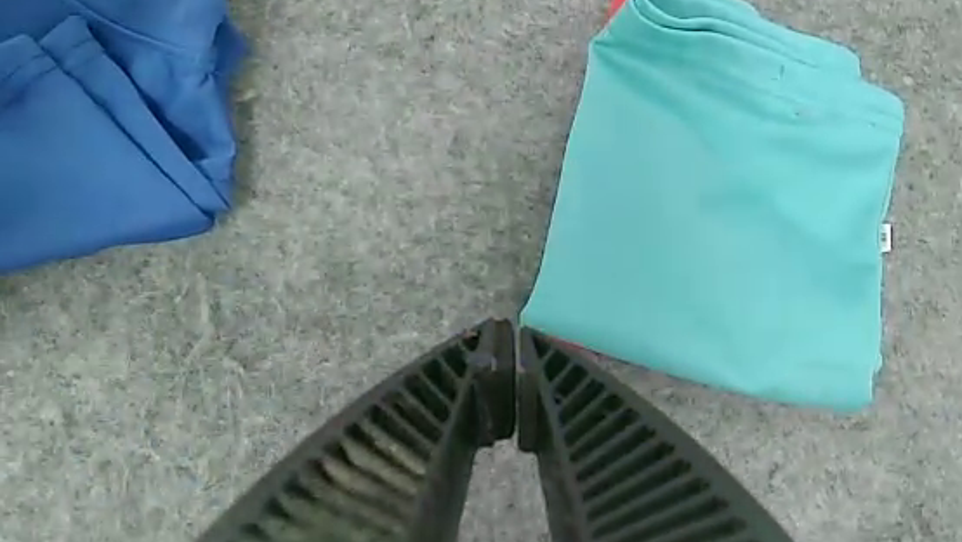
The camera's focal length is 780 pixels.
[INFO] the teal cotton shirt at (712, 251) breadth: 13.4 cm
